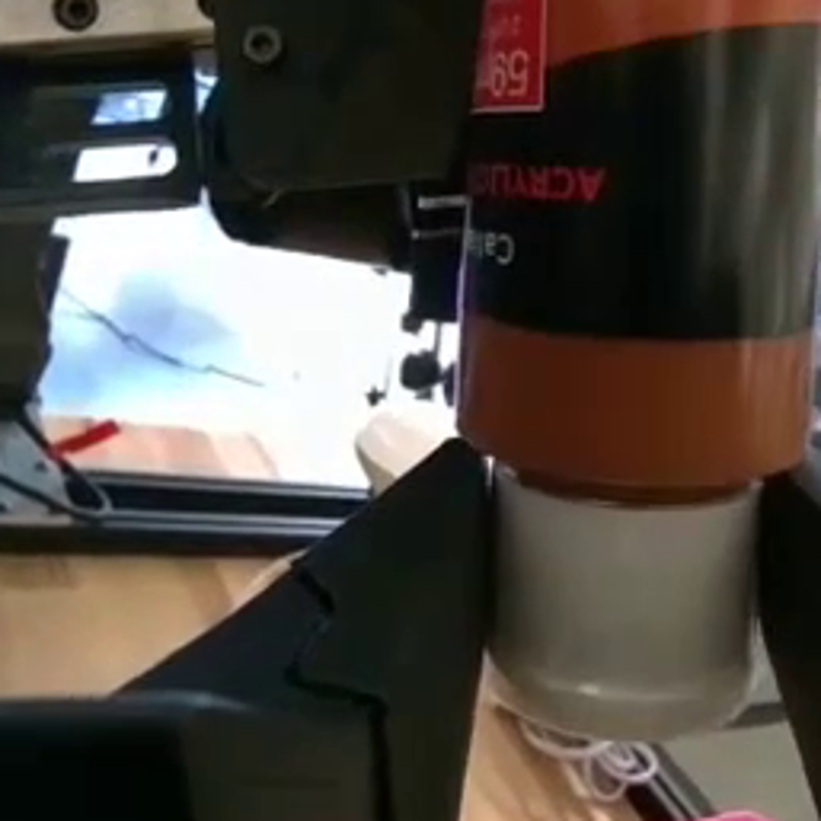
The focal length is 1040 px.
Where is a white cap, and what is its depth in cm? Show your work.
Position in the image: (621, 634)
Edge pixels: (498, 601), (753, 611)
Span in pixels = √((753 − 498)² + (611 − 601)²) = 255 px
Actual span ≈ 2.3 cm
Depth = focal length × actual span ÷ span in pixels = 1040 × 2.3 ÷ 255 = 9.4 cm
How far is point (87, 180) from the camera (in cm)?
15.4
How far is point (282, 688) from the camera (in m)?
0.059
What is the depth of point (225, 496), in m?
0.737
